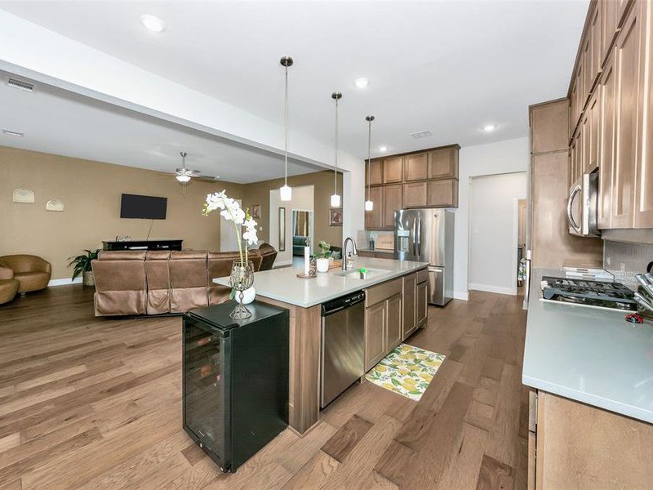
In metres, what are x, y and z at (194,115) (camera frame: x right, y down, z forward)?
(-1.50, -1.46, 3.10)

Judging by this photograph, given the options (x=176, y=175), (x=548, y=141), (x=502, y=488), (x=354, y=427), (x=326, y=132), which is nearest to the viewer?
(x=502, y=488)

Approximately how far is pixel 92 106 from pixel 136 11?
7.41 feet

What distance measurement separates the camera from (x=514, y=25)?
7.31ft

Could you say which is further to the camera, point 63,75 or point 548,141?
point 548,141

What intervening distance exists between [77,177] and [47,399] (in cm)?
598

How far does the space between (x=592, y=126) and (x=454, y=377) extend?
2.11 metres

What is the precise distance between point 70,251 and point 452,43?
26.1 ft

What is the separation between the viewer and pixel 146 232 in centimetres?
724

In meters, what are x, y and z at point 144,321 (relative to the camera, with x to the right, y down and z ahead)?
(-2.58, 1.08, 3.84)

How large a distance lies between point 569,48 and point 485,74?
62 cm

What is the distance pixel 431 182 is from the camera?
545 centimetres

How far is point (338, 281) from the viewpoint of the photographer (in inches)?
95.0

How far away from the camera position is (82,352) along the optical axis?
111 inches

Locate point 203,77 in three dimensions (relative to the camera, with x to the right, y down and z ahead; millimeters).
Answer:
(-1280, -1721, 2843)

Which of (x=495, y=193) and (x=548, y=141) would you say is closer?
(x=548, y=141)

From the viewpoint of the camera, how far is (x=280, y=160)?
245 inches

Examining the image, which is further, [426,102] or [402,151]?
[402,151]

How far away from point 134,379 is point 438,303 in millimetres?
4408

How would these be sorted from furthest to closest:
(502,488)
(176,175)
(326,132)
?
(176,175)
(326,132)
(502,488)

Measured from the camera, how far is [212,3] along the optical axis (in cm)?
192

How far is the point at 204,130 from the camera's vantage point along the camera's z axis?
10.9 ft

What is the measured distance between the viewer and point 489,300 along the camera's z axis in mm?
5349
